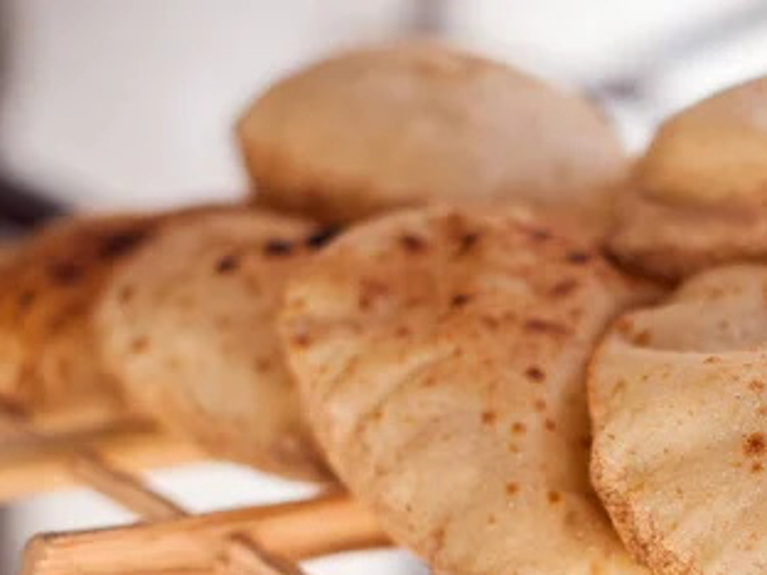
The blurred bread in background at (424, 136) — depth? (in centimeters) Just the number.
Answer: 91.4
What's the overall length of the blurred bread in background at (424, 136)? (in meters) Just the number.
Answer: 0.149
